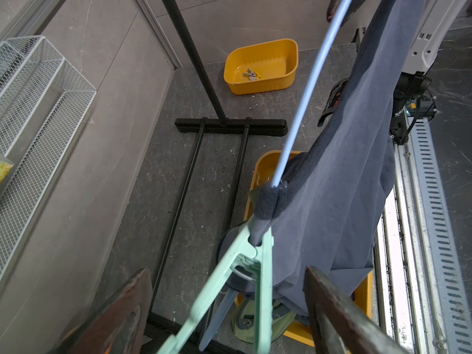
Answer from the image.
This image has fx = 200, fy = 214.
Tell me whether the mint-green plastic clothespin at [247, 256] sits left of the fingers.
no

